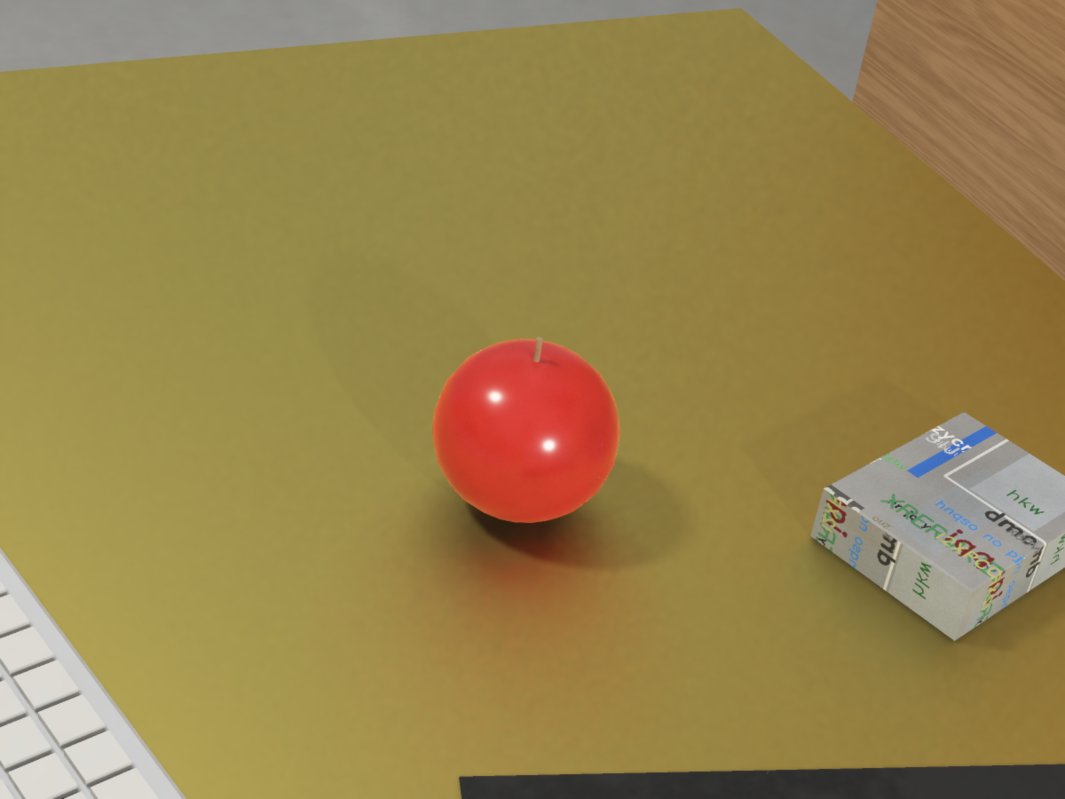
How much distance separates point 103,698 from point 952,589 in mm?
320

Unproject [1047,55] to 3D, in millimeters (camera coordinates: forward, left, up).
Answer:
(1098, -315, 210)

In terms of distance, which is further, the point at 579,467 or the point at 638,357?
the point at 638,357

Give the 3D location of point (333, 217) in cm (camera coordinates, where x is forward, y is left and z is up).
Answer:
(90.6, 10.0, 9.2)

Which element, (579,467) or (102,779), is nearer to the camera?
(102,779)

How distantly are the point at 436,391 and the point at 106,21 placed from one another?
2297 millimetres

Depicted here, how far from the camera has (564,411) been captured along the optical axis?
2.263 ft

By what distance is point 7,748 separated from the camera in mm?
581

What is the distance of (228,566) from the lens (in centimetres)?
68.8

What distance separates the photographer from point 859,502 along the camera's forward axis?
72.3cm

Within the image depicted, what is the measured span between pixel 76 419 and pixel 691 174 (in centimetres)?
38.8

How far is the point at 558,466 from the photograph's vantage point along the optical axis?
0.690 metres

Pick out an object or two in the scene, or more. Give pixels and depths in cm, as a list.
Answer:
- box (950, 523): 71.9 cm

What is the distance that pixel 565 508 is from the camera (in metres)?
0.707

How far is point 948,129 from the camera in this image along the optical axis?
1.195m

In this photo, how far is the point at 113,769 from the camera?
58.0 centimetres

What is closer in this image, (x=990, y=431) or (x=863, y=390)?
(x=990, y=431)

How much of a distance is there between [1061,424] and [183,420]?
0.400 metres
